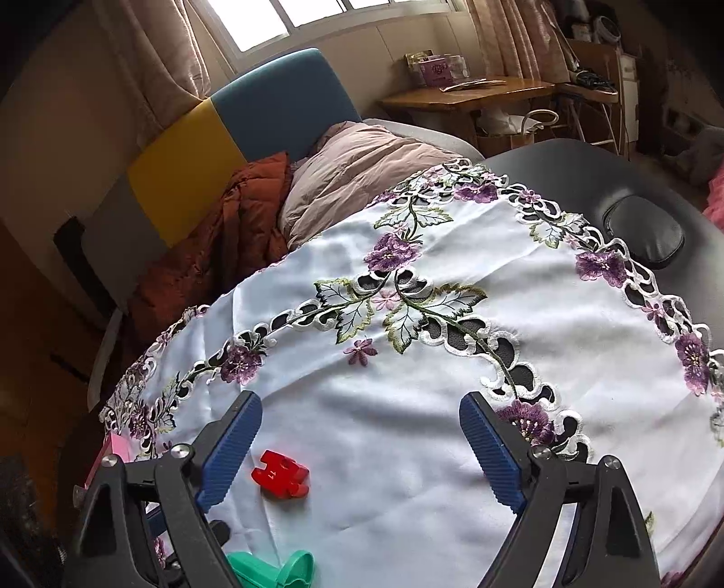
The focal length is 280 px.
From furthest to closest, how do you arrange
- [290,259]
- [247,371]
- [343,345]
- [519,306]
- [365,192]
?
[365,192]
[290,259]
[247,371]
[343,345]
[519,306]

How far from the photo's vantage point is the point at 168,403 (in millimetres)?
300

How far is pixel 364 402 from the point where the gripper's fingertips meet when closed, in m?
0.091

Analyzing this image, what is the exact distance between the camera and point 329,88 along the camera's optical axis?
0.643 metres

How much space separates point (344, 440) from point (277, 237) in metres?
0.470

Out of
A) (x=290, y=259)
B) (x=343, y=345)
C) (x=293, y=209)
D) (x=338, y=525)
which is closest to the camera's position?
(x=338, y=525)

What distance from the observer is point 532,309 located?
203 millimetres

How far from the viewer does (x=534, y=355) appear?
0.595 feet

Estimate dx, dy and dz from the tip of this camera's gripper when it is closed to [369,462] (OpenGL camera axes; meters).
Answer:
(0.005, -0.070, -0.055)

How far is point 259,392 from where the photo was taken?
10.19 inches

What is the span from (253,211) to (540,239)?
1.771 ft

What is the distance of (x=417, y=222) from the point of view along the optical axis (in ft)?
1.058

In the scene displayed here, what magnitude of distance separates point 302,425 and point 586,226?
360 millimetres

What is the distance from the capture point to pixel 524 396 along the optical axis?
0.549 feet

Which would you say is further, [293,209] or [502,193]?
[293,209]

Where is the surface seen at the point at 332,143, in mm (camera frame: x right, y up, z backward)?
(-67, 423, -582)

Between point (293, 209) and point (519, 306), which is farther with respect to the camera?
point (293, 209)

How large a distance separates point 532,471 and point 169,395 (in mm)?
403

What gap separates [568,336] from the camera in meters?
0.175

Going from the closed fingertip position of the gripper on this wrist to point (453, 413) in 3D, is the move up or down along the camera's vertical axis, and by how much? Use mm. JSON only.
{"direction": "down", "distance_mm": 33}

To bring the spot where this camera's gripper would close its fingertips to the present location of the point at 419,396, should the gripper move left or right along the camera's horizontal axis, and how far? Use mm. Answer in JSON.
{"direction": "right", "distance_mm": 44}

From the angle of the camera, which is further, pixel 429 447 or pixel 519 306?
pixel 519 306

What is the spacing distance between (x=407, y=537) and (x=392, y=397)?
4.28 inches

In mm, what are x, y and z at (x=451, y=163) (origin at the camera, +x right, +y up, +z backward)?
(149, 249, -386)

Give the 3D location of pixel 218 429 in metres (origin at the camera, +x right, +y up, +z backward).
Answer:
(-0.049, -0.040, -0.082)

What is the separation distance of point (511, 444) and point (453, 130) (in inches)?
34.77

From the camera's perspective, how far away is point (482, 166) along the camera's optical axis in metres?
0.351
